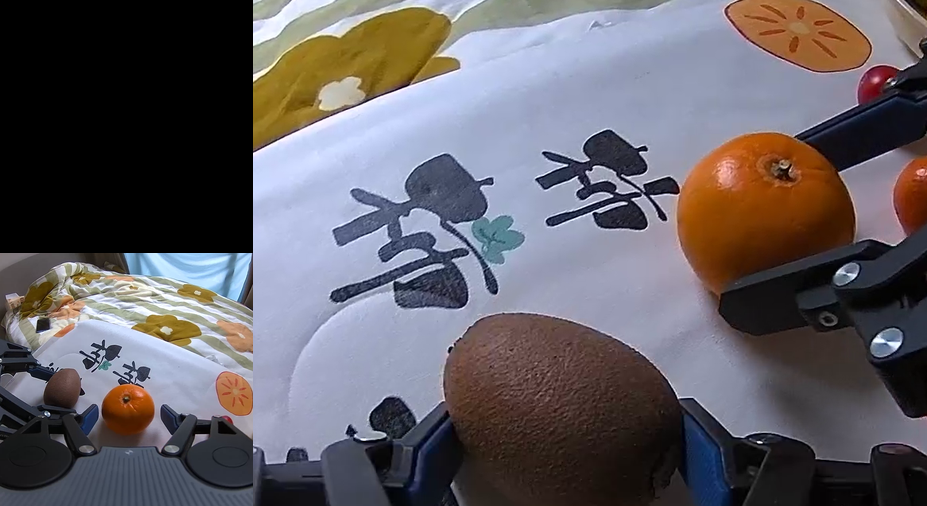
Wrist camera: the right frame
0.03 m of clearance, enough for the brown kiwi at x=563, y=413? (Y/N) N.
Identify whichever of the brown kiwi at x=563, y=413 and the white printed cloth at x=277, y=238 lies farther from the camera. The white printed cloth is further.
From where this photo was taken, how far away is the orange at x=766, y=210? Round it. I'd estimate 16 cm.
